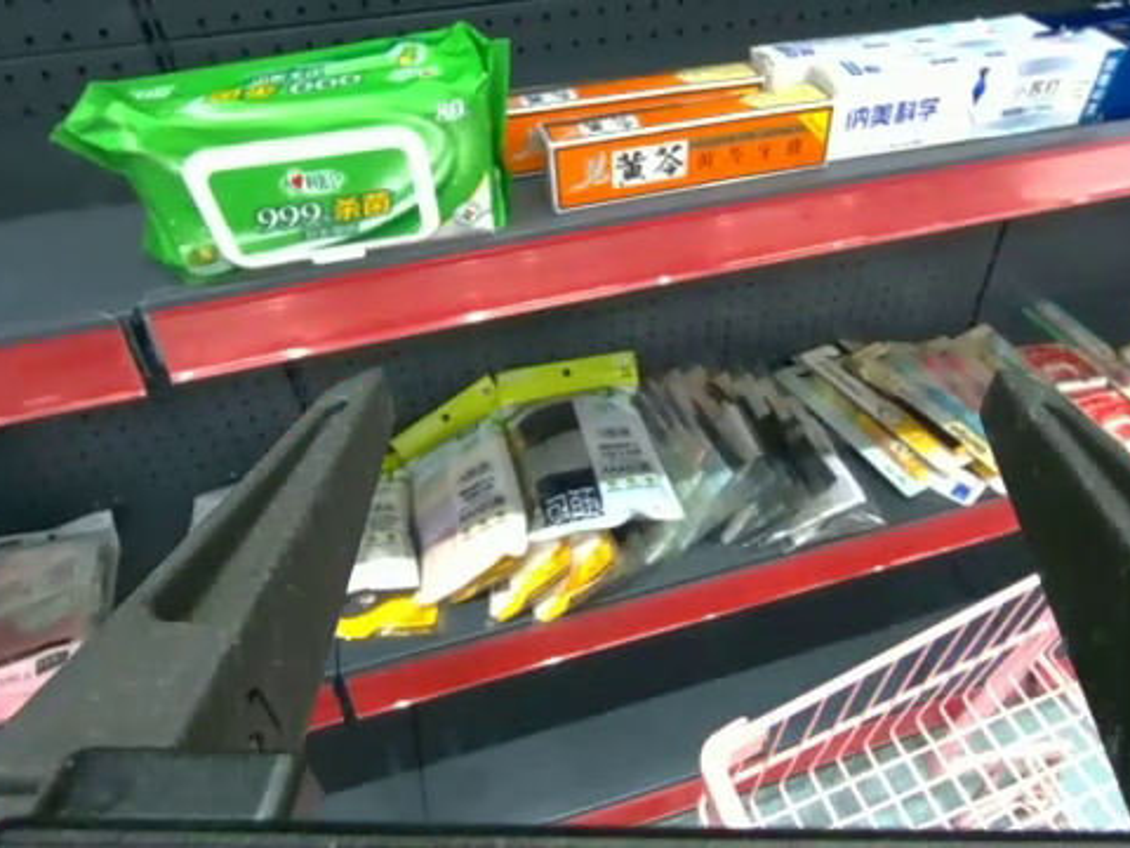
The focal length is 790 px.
Operator: From the middle of the image, which direction, right or left, should a sideways sweep go so that it reaches the border having never met the green wipes pack?
Robot: right
Operator: If the green wipes pack were pushed a little toward the left edge of the frame, would it get farther from the centre?
Robot: yes
